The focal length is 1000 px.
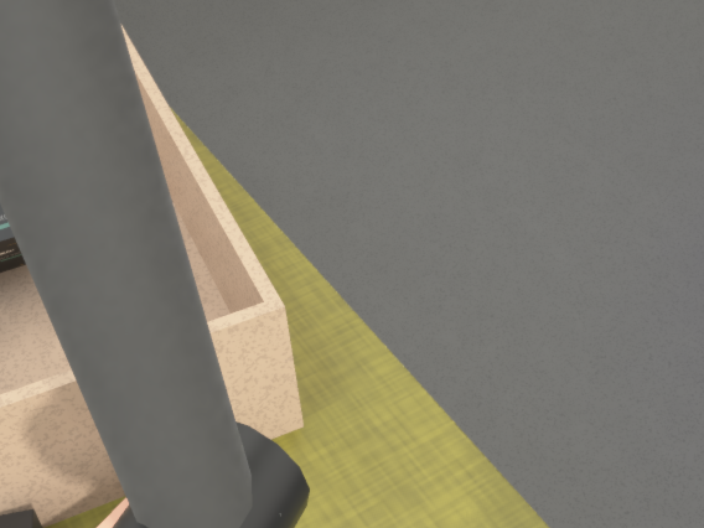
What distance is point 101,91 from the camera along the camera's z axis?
0.893 ft

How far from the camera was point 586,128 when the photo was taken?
2.527 metres

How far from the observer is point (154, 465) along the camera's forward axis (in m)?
0.361

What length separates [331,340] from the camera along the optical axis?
777 mm

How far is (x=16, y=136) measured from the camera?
27.0 centimetres

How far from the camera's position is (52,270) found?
303 mm

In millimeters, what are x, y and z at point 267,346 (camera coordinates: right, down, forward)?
(-55, 54, 650)

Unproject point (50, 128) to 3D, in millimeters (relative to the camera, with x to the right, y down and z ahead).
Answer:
(-82, -37, 269)

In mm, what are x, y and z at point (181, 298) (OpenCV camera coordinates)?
(-56, 11, 330)

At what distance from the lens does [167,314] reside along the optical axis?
0.325 meters

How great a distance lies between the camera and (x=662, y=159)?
241.1cm

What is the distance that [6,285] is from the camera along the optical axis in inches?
33.29
